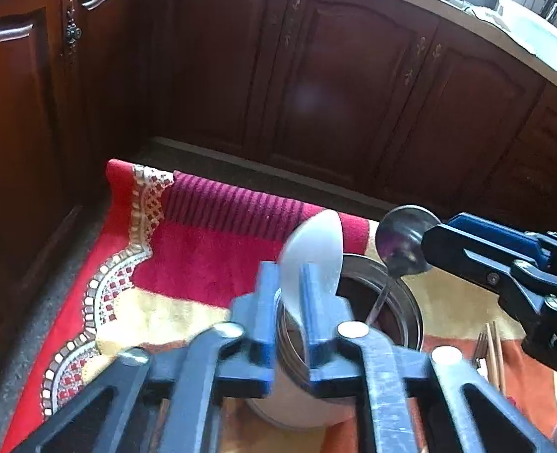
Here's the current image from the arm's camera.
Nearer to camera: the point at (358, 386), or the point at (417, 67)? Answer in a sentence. That's the point at (358, 386).
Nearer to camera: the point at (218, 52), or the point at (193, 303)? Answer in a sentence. That's the point at (193, 303).
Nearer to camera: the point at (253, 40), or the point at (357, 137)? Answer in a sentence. That's the point at (253, 40).
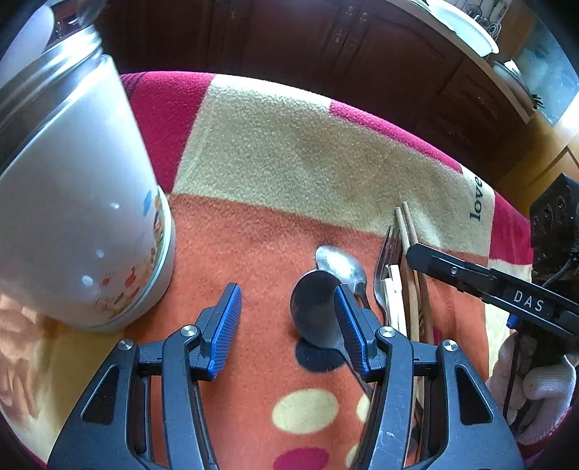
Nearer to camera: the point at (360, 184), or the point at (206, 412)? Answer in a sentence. That's the point at (206, 412).
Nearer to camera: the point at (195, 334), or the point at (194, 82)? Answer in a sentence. That's the point at (195, 334).
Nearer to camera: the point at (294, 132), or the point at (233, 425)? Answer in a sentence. That's the point at (233, 425).
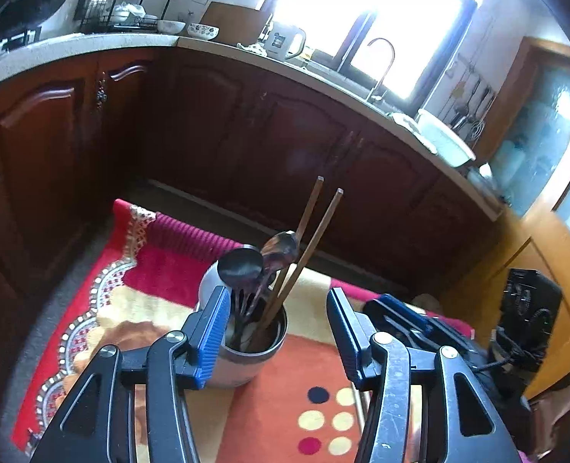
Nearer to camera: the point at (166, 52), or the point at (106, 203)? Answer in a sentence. That's the point at (166, 52).
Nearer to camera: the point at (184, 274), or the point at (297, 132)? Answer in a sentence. That's the point at (184, 274).
